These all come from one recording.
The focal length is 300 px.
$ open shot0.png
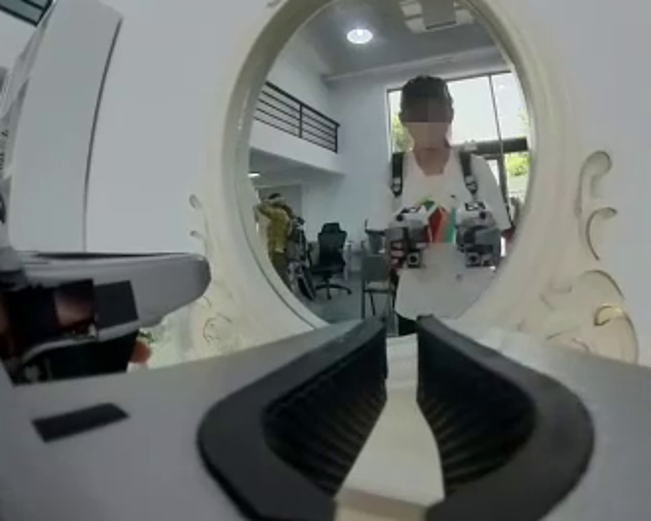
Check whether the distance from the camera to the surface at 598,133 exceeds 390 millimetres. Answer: no
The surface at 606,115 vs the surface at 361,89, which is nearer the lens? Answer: the surface at 606,115
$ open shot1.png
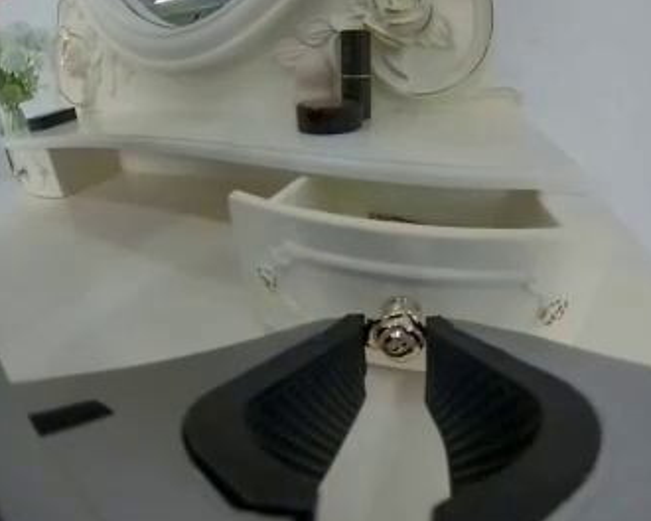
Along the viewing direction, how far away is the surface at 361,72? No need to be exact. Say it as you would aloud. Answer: two hundred three millimetres
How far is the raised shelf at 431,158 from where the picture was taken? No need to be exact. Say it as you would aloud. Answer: one hundred forty-nine millimetres
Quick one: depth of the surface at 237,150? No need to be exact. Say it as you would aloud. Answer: one hundred ninety millimetres
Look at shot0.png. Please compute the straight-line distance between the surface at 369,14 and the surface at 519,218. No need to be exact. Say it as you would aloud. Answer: three hundred eighty-nine millimetres
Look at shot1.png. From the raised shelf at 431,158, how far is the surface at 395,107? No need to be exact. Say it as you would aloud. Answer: one hundred thirty millimetres
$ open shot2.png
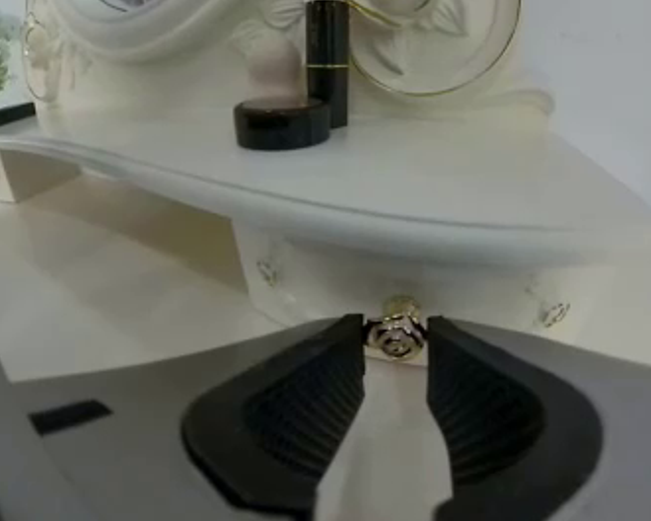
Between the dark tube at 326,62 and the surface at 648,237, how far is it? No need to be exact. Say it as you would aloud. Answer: one hundred seventy-four millimetres
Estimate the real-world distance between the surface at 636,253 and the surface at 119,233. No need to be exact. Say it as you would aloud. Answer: three hundred fifty millimetres
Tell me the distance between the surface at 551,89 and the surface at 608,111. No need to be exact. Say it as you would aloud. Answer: fifty-five millimetres
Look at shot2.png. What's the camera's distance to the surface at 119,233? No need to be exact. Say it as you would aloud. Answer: two hundred sixty-two millimetres
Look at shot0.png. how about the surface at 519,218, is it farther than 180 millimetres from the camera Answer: yes
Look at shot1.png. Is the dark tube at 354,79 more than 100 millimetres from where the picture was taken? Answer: yes
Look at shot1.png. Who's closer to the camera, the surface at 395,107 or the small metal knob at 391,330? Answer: the small metal knob at 391,330
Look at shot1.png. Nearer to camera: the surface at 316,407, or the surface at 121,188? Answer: the surface at 316,407
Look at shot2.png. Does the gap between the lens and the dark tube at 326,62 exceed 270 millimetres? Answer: no
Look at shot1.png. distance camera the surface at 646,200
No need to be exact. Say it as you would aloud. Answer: two hundred twenty-six millimetres
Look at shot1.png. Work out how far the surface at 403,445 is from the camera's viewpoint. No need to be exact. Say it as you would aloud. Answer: one hundred thirty-three millimetres
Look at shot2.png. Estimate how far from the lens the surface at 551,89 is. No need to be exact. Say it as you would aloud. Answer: one hundred forty-three millimetres
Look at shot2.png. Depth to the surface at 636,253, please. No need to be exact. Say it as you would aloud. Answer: sixty-five millimetres
